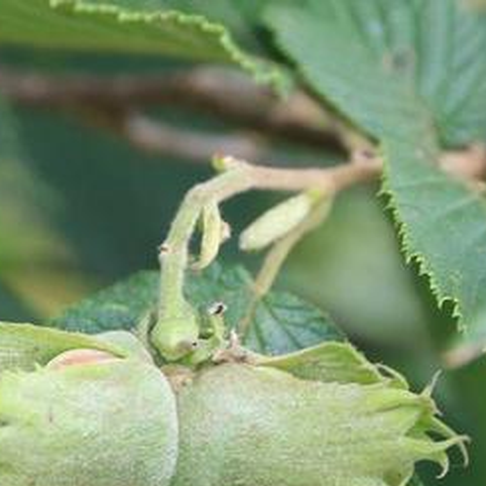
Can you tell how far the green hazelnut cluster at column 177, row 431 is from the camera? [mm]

249 millimeters

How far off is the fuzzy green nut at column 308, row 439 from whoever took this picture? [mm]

250 millimeters

